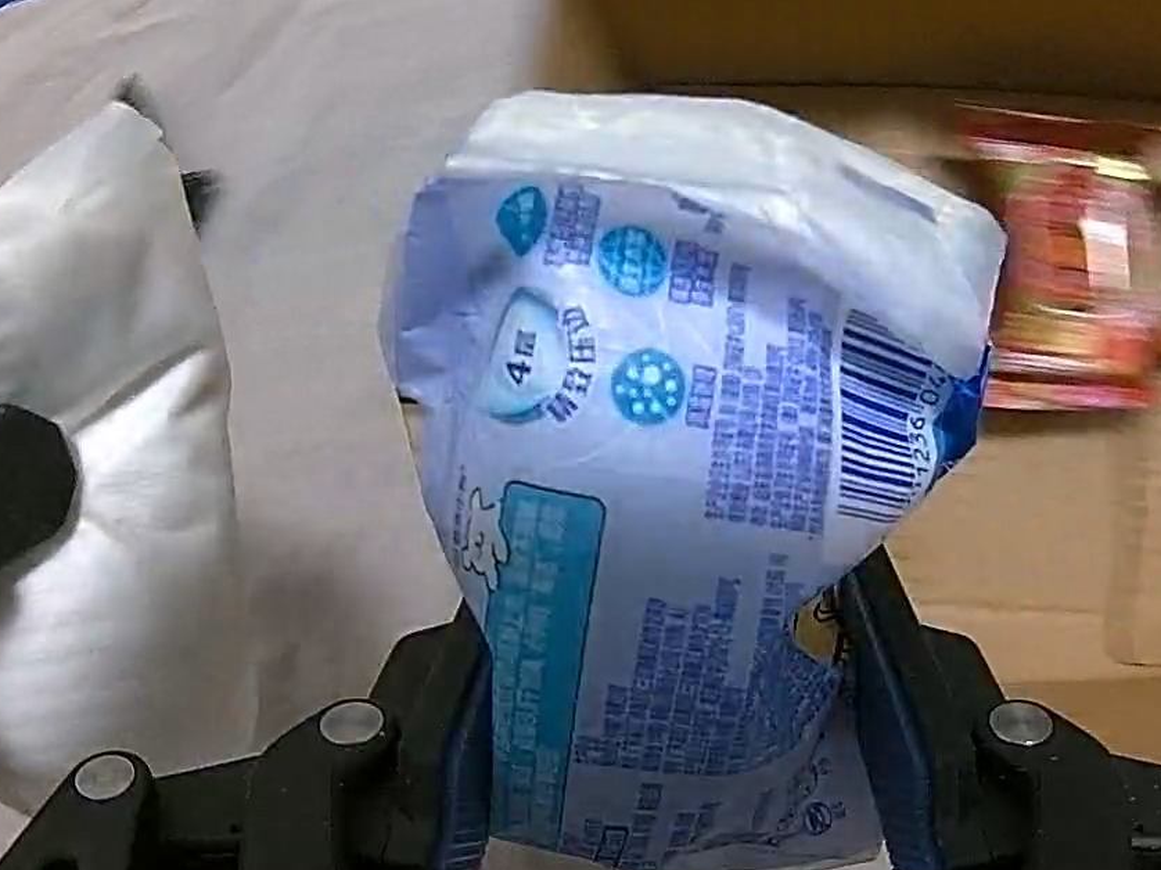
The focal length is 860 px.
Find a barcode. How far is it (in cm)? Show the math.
Location: (892, 391)
Edge pixels: (892, 523), (896, 338)
Size in the image = sqrt((896 - 892)**2 + (523 - 338)**2) = 185 px
Real size ~ 1.9 cm
Depth = focal length * real size / size in the image = 860 * 1.9 / 185 = 8.8 cm
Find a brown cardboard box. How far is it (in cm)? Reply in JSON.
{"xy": [1115, 585], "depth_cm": 29.5}
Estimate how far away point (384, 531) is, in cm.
34.6
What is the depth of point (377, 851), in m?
0.062
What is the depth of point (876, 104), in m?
0.340
